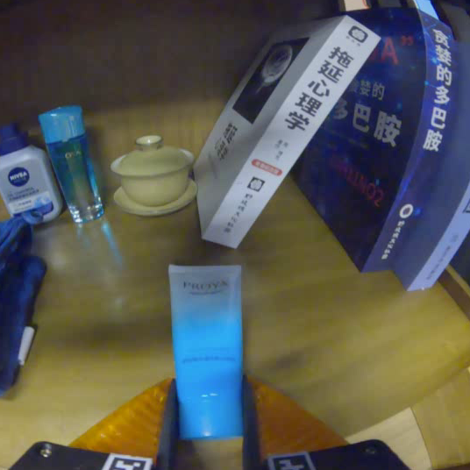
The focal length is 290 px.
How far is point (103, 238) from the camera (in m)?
0.256
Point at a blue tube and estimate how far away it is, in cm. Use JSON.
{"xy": [203, 373], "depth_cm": 13.1}
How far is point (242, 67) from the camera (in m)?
0.242
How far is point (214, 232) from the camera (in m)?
0.228
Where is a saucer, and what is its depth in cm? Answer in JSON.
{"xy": [125, 202], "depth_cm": 26.6}
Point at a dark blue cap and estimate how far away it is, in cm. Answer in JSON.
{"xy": [13, 138], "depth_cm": 19.4}
